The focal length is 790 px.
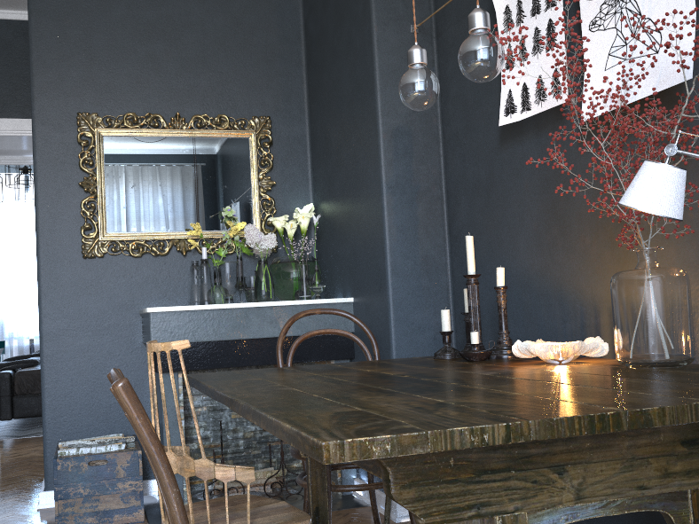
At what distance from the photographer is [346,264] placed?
13.0 feet

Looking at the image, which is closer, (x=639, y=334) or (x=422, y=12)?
(x=639, y=334)

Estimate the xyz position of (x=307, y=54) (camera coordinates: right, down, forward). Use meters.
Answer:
(-0.24, -1.19, 4.52)

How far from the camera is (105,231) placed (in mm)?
4098

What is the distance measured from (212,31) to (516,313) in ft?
8.12

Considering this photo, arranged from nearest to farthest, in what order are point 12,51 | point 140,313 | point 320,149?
point 140,313 < point 320,149 < point 12,51

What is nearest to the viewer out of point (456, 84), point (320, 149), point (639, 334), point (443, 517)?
point (443, 517)

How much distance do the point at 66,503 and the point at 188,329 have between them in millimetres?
924

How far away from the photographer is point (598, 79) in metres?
2.32

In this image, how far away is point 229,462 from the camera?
13.8 feet

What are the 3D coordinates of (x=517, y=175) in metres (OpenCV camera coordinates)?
(0.63, -0.32, 2.96)

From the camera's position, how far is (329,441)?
105 centimetres

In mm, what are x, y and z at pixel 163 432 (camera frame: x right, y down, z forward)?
(-860, 788, 3605)

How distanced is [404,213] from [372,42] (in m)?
0.78

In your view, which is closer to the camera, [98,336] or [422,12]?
[422,12]

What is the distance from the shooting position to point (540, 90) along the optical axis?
262 cm

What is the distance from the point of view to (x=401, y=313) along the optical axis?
3.43m

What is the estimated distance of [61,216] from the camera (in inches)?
160

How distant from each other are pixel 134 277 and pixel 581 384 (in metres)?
3.02

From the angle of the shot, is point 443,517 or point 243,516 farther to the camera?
point 243,516

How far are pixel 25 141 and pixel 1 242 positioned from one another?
165 inches

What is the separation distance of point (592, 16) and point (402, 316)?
153cm

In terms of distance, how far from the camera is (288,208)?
445 centimetres
